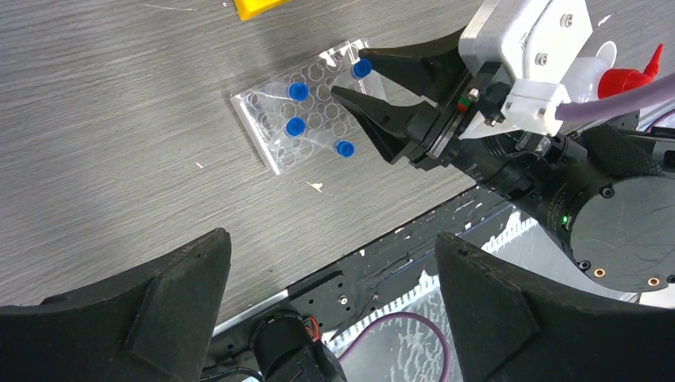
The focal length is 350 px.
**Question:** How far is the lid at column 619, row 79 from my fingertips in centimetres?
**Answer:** about 36.9 centimetres

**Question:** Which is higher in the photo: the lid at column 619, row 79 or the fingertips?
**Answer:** the lid at column 619, row 79

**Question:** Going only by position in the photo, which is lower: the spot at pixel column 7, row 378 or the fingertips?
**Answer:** the spot at pixel column 7, row 378

